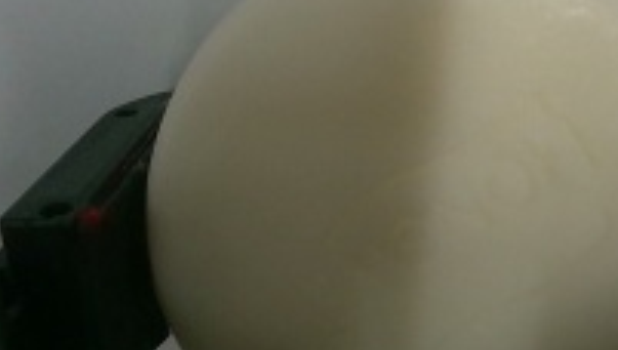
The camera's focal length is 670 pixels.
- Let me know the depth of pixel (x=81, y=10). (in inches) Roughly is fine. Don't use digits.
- four inches
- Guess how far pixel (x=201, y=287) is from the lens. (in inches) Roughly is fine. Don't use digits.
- three inches
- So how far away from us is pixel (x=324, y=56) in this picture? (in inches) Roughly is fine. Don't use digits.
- three inches
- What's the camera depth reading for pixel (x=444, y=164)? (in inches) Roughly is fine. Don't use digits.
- three inches
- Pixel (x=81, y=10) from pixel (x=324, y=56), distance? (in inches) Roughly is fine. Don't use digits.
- two inches
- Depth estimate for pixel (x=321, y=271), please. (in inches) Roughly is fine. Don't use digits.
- three inches
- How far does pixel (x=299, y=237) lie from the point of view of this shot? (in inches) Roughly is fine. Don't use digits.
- three inches
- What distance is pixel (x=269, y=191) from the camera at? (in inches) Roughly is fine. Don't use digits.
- three inches
